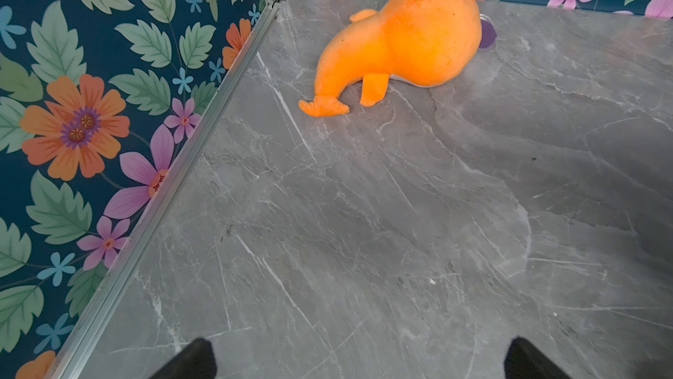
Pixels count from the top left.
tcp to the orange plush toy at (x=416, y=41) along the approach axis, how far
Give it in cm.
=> 28.8
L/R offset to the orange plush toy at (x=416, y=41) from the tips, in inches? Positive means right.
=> 2.2
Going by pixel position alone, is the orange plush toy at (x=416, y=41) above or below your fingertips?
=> above
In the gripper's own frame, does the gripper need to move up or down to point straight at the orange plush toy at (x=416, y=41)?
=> up
